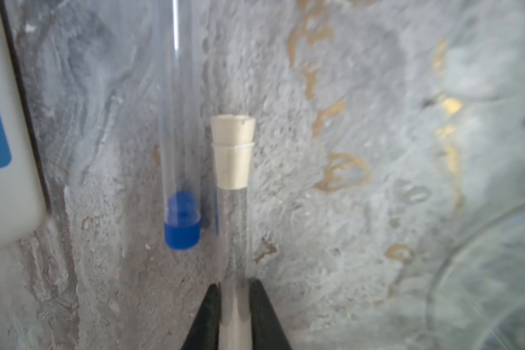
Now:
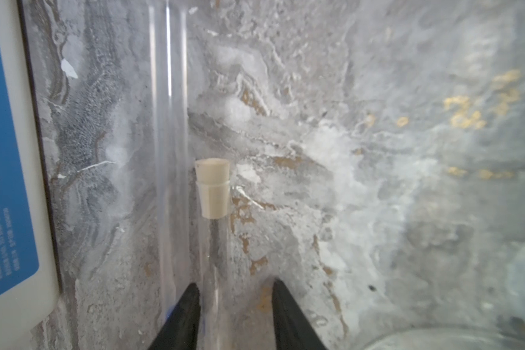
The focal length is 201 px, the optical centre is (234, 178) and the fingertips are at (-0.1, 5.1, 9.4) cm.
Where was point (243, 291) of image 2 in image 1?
[298, 165]
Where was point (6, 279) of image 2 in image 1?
out of view
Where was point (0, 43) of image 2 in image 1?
out of view
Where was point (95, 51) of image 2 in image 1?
out of view
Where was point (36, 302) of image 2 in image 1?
[14, 206]
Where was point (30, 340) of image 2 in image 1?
[21, 272]
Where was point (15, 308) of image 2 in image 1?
out of view
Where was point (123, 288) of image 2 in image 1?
[124, 190]
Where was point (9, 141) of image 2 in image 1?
out of view
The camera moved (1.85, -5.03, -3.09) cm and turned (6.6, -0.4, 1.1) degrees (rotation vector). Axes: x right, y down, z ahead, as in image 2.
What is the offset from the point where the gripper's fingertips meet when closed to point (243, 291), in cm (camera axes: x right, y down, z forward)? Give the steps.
Same point in image 1: (298, 165)
Lens distortion: small
With the camera's turn undone = (298, 165) rotated by (-6.6, 0.4, -1.1) degrees = (299, 187)
Parallax in y = 187 − 291 = -104 px
Pixels from centre = 187 − 178 = 9 px
Depth = (focal length × move down − pixels from centre × move ahead) ÷ parallax = (201 × (-5.03) − 9 × (-3.09)) ÷ (-104) = (-1011.03 − (-27.81)) ÷ (-104) = -983.22 ÷ (-104) = 9.5 cm
Right of the camera ≈ 0.4 cm
Down from the camera ≈ 4.9 cm
From the fingertips = (right, down, depth) − fingertips = (0.4, 4.9, 9.5) − (-0.1, 5.1, 9.4) = (0.5, -0.2, 0.1) cm
Between the fingers? yes
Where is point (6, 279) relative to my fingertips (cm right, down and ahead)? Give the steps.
Same point in image 1: out of view, so can't triangulate
Estimated depth ≈ 11.6 cm
Right of the camera ≈ -13.3 cm
Down from the camera ≈ 5.5 cm
From the fingertips = (right, down, depth) − fingertips = (-13.3, 5.5, 11.6) − (-0.1, 5.1, 9.4) = (-13.2, 0.4, 2.2) cm
Between the fingers? no
